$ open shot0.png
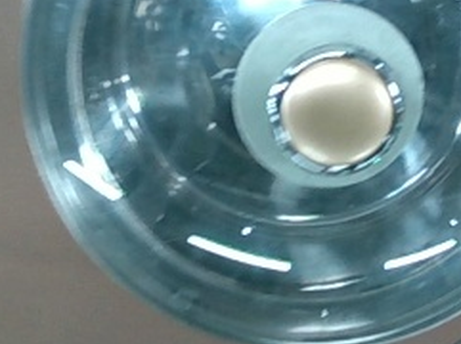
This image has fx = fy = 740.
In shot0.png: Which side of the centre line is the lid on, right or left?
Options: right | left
right
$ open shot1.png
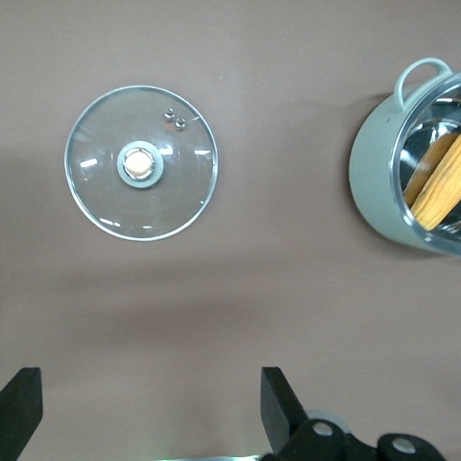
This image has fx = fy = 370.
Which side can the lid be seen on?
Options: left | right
left
